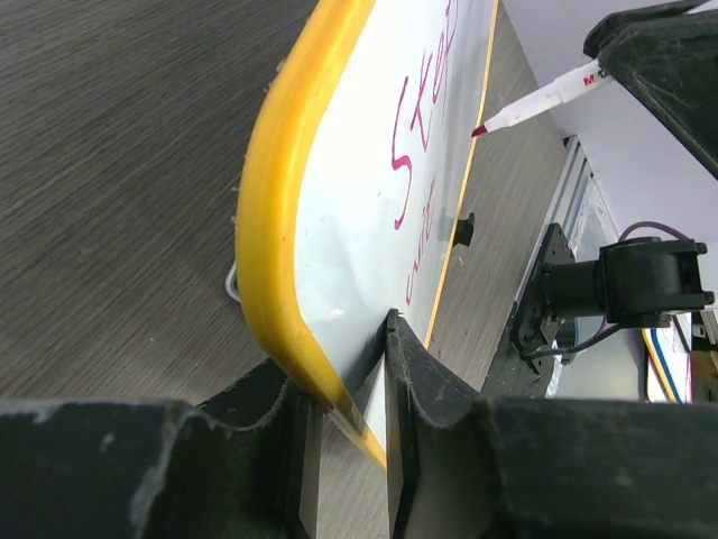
> Estimate the camera's range to the spot at pixel <99, 236>.
19.7 cm
> I want to know how far the spot at pixel <149, 207> is from the camera.
21.5 cm
> At what distance from the camera does the spot at pixel <664, 281> appear?
40.7 cm
